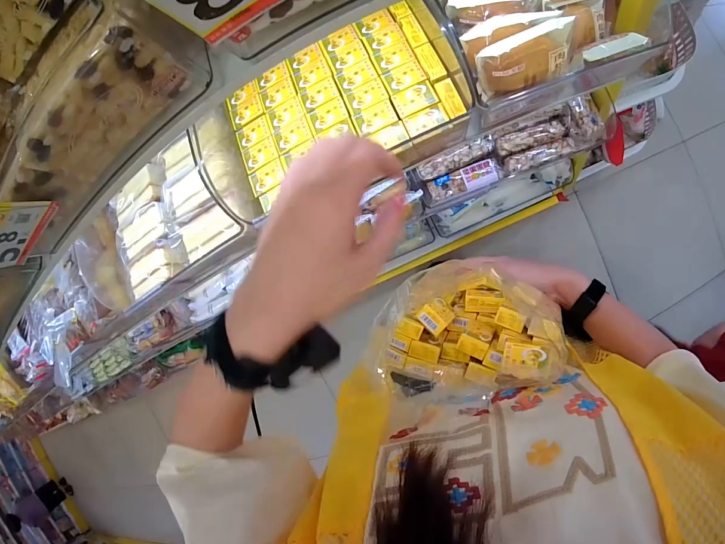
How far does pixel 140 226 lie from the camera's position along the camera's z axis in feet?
1.357

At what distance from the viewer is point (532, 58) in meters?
0.231

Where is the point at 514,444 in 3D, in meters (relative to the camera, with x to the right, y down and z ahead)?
(0.098, 0.119, 0.214)

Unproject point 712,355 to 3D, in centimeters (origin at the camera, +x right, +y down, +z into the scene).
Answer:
(61.6, 16.6, 42.2)

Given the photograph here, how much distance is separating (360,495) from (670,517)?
0.668ft

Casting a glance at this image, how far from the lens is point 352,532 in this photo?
0.643 feet

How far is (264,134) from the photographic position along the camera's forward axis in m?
0.362

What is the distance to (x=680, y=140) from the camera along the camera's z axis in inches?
39.47

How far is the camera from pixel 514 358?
270 millimetres

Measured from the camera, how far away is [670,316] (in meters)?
1.143

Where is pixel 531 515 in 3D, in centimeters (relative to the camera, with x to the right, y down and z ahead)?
(9.2, 14.6, 16.5)

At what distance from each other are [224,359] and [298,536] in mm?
133

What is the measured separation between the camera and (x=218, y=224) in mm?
380

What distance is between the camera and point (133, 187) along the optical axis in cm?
40.9
